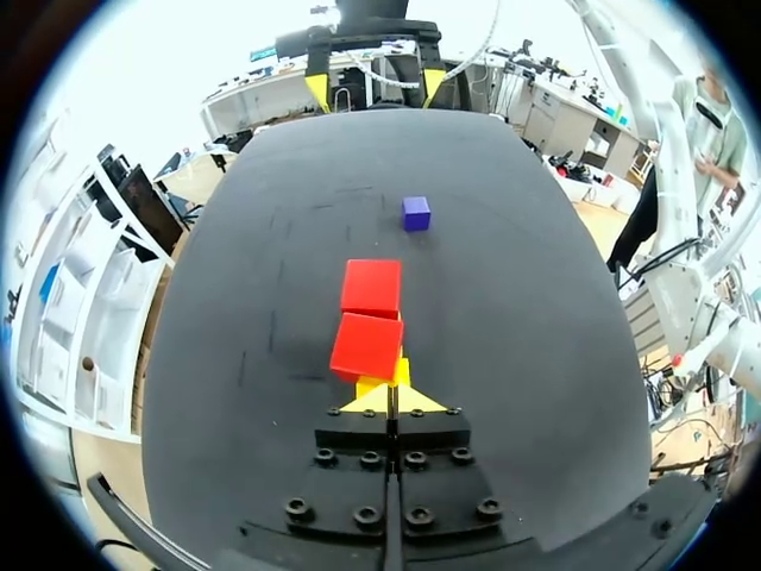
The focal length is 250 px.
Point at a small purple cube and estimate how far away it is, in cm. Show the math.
Pixel: (416, 211)
Endpoints: (416, 196), (416, 230)
Apparent span = 230 - 196 = 34 px
Real span ≈ 4.2 cm
Distance from the camera = focal length * real span / apparent span = 250 * 4.2 / 34 = 30.9 cm
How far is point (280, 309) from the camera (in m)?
0.257
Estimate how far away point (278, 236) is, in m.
0.312
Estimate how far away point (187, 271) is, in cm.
28.7
